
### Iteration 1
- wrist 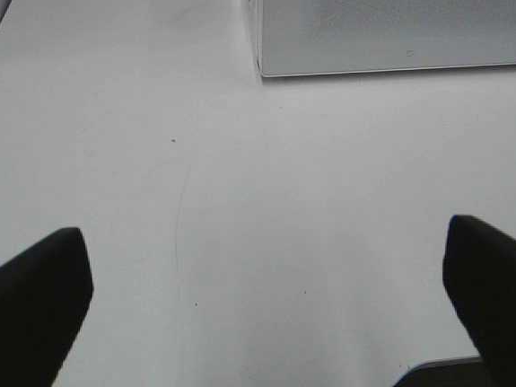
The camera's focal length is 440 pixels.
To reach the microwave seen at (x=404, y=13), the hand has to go right.
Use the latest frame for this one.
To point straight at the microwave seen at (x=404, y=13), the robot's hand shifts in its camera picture up.

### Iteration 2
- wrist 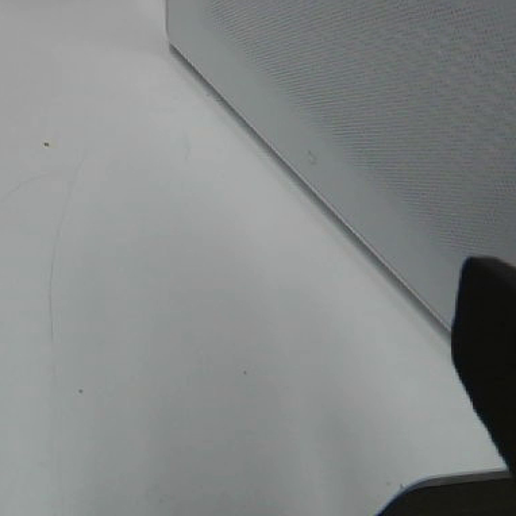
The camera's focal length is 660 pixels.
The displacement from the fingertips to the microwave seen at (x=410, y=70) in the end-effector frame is 108mm to the right, 0mm up and 210mm forward.
